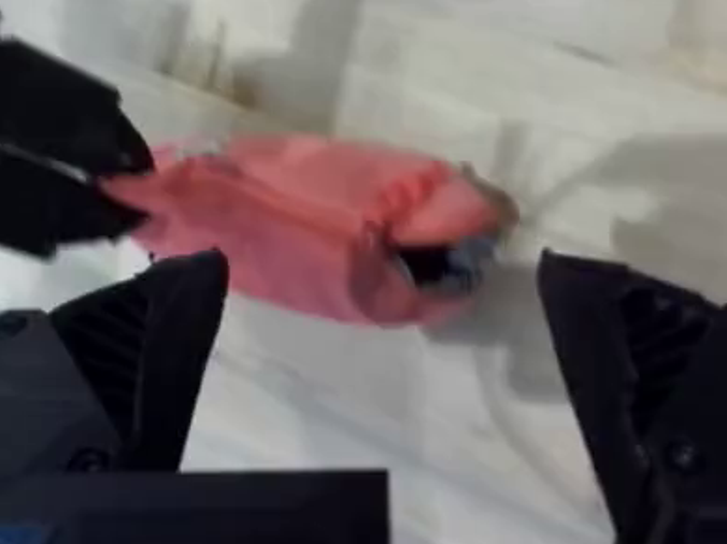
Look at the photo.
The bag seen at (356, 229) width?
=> Roughly 9.4 cm.
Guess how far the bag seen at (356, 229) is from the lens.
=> 31.0 cm or so.
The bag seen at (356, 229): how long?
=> Probably 18.6 cm.
